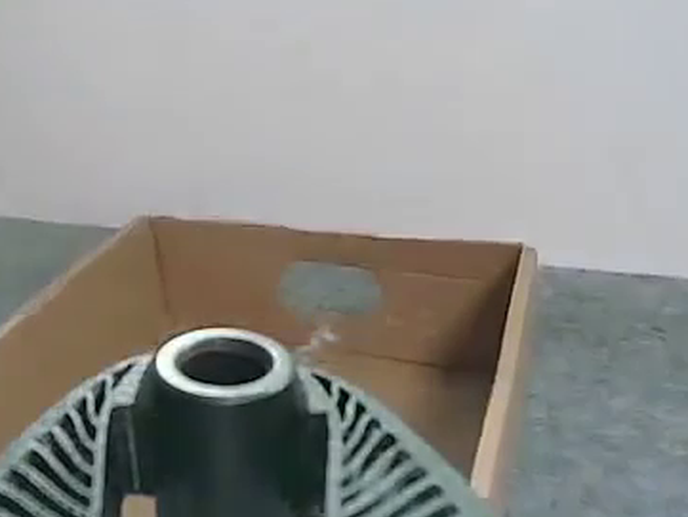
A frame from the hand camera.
Where along the depth axis is the point at <389, 390>, counting from the camera? In cm, please. Digits only.
Answer:
39
Say whether the point at <597, 477> is located less than 21 centimetres from the camera that shot this. Write 1 for yes and 0 for no.
Answer:
0
Need depth of the point at <220, 498> from the camera. In cm, please. Digits only.
Answer:
11
